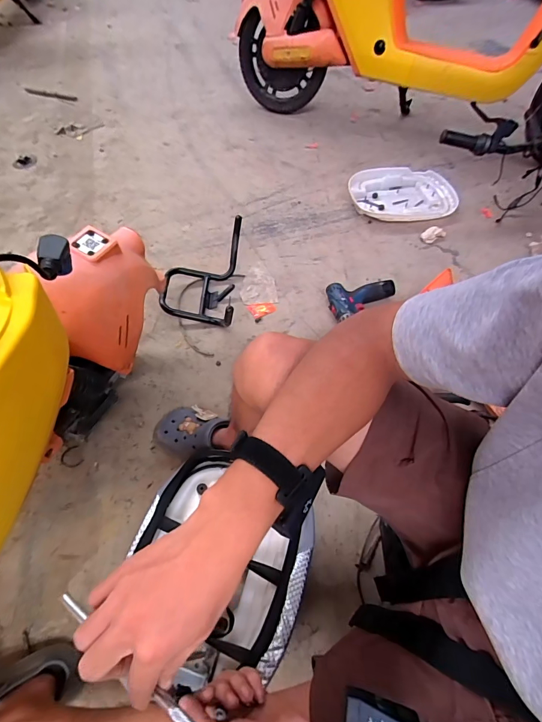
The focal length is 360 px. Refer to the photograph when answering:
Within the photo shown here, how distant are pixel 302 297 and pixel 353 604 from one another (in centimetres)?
72.5

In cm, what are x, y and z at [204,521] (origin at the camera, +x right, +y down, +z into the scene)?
(-4.9, 11.9, 25.7)

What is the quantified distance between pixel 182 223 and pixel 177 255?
152 mm

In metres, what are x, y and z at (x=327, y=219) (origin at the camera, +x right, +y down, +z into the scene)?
(0.183, -0.459, 1.221)

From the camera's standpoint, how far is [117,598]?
23.9 centimetres

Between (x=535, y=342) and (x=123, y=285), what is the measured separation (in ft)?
1.790

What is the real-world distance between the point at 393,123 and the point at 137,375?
1.531 meters

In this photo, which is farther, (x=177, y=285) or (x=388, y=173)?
(x=388, y=173)

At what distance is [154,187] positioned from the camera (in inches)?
49.56

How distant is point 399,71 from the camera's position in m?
1.341

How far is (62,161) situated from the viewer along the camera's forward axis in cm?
136.3

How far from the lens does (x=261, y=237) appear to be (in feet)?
3.771

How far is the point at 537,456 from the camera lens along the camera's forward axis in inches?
9.99

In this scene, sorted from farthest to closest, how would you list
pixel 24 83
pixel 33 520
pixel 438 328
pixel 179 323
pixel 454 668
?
pixel 24 83
pixel 179 323
pixel 33 520
pixel 454 668
pixel 438 328

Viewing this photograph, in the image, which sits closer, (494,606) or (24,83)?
(494,606)

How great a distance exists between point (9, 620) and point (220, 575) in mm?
605

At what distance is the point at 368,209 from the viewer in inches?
47.96

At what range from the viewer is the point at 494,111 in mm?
1787

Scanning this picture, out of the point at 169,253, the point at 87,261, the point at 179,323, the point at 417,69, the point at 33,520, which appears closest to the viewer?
the point at 87,261

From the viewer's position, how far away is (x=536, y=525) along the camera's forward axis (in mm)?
244

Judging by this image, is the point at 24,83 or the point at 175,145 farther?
the point at 24,83

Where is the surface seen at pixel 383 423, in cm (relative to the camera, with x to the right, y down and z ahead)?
(11.5, 6.6, 37.0)

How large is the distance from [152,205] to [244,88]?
2.739 ft
